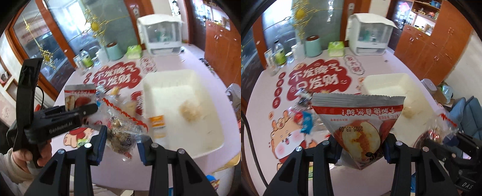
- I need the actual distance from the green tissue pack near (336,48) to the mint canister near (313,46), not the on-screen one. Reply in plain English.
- The segment joining the green tissue pack near (336,48) and the mint canister near (313,46) has a length of 153mm.
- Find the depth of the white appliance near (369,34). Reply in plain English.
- By my estimate, the white appliance near (369,34) is 471mm from the camera.
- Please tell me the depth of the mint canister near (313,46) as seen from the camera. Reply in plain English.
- The depth of the mint canister near (313,46) is 444mm.
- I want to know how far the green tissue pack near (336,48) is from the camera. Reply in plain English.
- The camera's distance to the green tissue pack near (336,48) comes out to 488mm.
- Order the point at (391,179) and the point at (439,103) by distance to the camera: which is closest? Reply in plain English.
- Measured from the camera, the closer of the point at (391,179) and the point at (439,103) is the point at (391,179).
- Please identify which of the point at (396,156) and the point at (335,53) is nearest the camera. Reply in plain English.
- Of the two, the point at (396,156) and the point at (335,53), the one nearest the camera is the point at (396,156).
